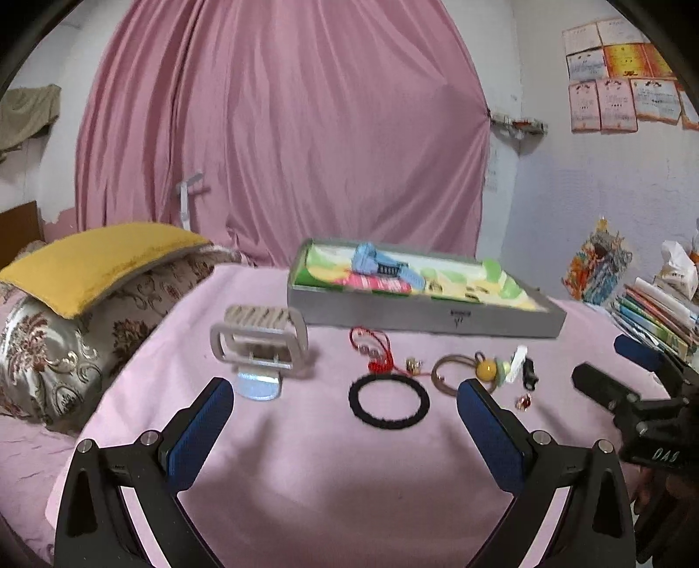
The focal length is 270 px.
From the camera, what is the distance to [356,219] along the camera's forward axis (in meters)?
1.258

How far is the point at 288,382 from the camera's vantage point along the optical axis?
17.8 cm

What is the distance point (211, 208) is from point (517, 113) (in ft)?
5.813

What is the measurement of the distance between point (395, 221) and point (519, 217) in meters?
0.720

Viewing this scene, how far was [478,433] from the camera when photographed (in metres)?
0.085

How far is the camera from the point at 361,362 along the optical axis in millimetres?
208

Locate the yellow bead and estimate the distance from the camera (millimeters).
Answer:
(486,370), 193 millimeters

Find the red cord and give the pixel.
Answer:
(371, 345)

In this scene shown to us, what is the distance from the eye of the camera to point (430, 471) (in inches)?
4.83

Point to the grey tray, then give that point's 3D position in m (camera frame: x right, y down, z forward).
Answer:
(420,313), at (0.069, 0.007, 0.243)

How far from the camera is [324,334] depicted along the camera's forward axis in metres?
0.237

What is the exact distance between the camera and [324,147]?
109.8cm

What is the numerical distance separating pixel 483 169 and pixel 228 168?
1.287 meters

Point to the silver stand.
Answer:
(260,343)

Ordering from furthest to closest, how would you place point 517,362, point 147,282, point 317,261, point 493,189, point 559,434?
point 493,189 → point 147,282 → point 317,261 → point 517,362 → point 559,434

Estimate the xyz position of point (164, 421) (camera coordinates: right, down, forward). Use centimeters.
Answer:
(-10.9, 7.0, 12.4)

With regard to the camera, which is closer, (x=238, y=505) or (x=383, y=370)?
(x=238, y=505)

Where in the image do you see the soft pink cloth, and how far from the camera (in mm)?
(306,459), 125 mm

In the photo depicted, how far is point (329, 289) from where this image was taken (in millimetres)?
230

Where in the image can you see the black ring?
(389,404)

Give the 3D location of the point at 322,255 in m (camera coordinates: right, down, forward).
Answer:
(-0.038, -0.080, 0.432)

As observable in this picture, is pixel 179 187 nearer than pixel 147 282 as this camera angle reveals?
No

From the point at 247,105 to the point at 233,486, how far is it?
1411mm
